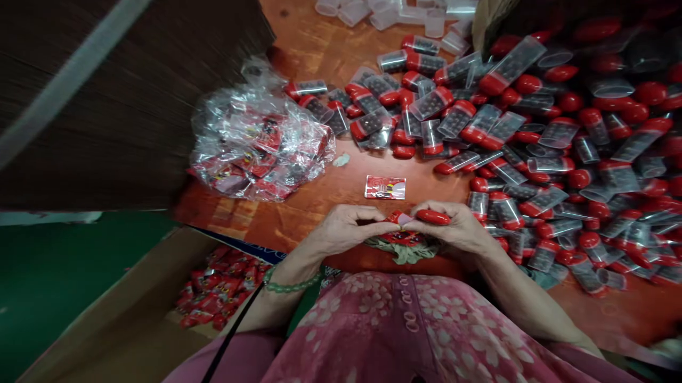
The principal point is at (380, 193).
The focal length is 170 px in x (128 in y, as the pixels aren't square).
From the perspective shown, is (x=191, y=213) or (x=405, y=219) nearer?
(x=405, y=219)

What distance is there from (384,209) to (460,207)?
5.39 inches

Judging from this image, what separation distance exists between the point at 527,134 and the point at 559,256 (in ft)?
0.921

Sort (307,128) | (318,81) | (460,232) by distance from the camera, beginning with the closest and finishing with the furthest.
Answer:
(460,232), (307,128), (318,81)

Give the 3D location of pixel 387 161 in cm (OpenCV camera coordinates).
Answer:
(1.2, -7.7, 31.0)

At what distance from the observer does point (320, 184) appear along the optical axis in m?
0.300

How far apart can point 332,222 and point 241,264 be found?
0.612 meters

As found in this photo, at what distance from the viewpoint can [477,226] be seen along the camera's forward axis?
203mm

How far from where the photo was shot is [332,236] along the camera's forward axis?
0.187m

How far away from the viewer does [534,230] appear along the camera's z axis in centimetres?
31.3

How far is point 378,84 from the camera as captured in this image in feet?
0.949

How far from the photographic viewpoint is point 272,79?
276mm

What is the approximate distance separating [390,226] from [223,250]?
672 mm

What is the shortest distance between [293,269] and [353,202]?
0.153m

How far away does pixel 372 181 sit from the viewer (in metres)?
0.304

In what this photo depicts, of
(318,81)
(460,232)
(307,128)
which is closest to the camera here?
(460,232)

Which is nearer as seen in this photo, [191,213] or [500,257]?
[500,257]

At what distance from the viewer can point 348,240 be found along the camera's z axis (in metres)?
0.189

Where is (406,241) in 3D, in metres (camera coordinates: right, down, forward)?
(0.037, 0.090, 0.242)

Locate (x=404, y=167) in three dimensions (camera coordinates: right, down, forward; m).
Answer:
(0.043, -0.060, 0.310)

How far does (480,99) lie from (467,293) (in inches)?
14.31

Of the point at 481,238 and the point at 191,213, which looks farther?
the point at 191,213

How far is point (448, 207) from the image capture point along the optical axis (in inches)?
8.05
